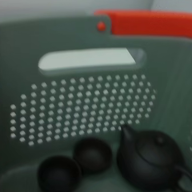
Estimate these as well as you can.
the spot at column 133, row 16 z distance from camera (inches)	13
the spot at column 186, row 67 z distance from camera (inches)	15
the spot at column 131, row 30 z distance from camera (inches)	13
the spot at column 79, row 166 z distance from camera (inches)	15
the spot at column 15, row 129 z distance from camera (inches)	14
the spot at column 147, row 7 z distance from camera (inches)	30
